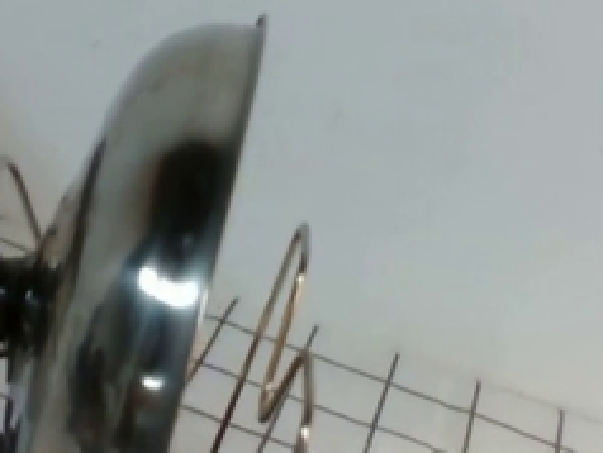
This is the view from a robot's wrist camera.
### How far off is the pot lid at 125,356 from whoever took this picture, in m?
0.304

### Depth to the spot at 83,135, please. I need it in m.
0.649

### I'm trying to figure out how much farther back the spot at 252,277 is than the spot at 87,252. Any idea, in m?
0.336

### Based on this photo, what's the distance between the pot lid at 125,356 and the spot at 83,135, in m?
0.363

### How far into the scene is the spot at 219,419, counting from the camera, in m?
0.567

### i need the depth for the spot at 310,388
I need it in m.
0.591

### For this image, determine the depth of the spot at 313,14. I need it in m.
0.585

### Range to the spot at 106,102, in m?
0.637

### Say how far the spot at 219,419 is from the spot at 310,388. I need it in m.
0.052

